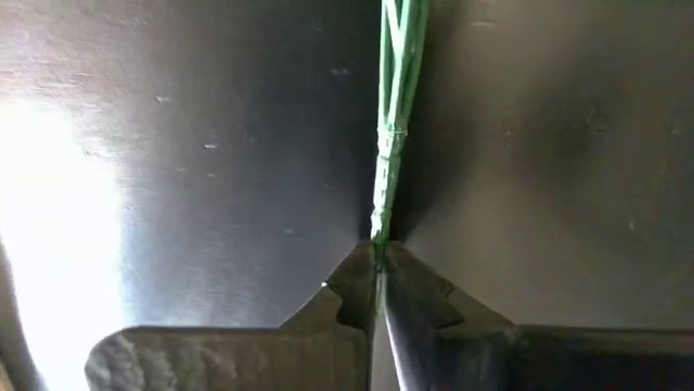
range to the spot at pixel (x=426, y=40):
3.0in
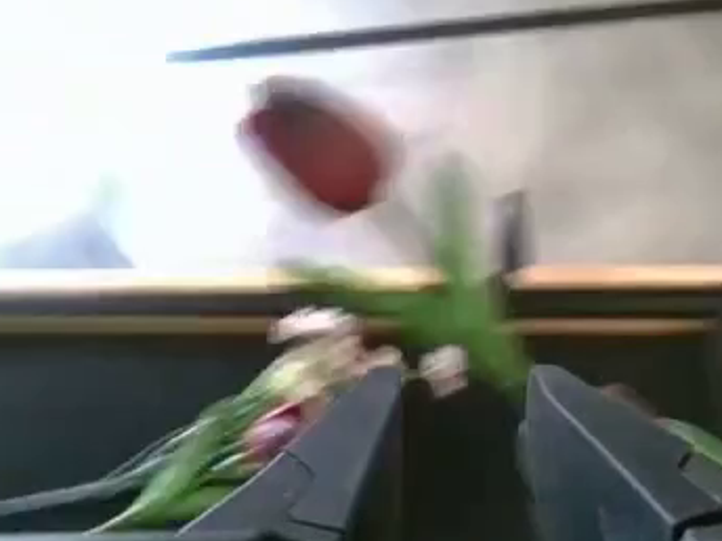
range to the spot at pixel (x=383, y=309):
19.7in
